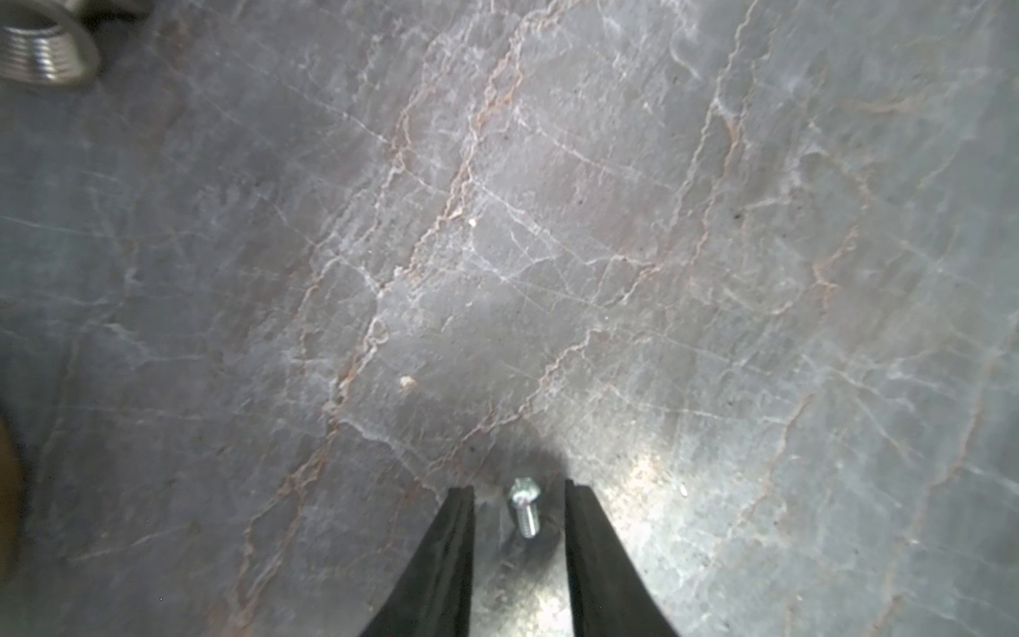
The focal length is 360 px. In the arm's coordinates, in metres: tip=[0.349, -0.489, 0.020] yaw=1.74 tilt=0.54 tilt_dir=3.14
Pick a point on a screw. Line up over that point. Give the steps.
Screw: at (525, 492)
Going straight down, the gripper lands at: (512, 505)
Error right in the picture ≈ 0.003 m
Error up in the picture ≈ 0.002 m
Picture right, in the arm's axes = (cos(yaw), sin(yaw)) = (cos(1.74), sin(1.74)) = (-0.168, 0.986)
Picture up, in the arm's axes = (-sin(yaw), cos(yaw)) = (-0.986, -0.168)
Move = error right · picture right + error up · picture up = 0.003 · (-0.168, 0.986) + 0.002 · (-0.986, -0.168) = (-0.002, 0.003) m
New position = tip + move = (0.349, -0.489) + (-0.002, 0.003) = (0.347, -0.486) m
Distance to move = √((-0.002)² + 0.003²) = 0.004 m
Lined up to begin with (within 0.02 m)? 0.004 < 0.02, so yes
